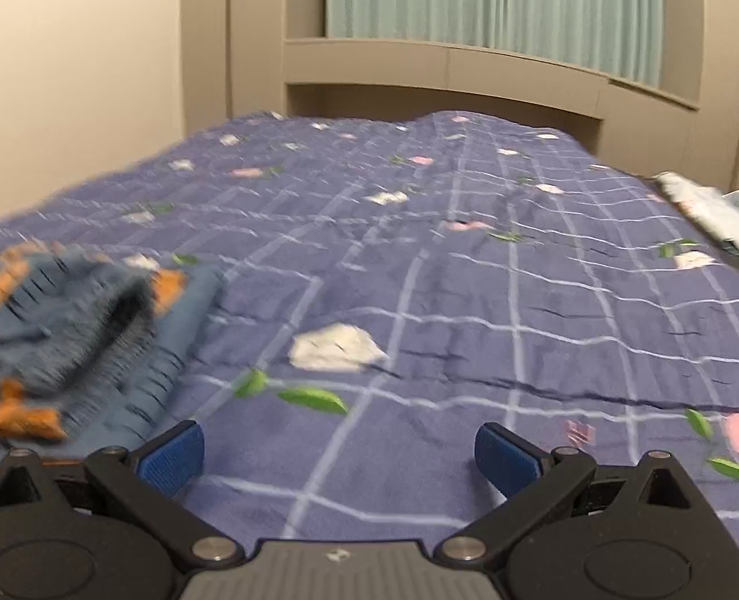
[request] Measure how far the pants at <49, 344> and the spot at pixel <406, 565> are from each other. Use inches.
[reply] 8.0
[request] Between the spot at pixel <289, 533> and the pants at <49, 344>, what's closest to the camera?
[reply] spot at pixel <289, 533>
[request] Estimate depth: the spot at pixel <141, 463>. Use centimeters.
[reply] 8.5
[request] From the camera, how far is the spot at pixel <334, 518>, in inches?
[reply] 5.0
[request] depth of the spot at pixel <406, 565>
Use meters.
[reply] 0.052
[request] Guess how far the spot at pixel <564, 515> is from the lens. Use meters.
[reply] 0.071
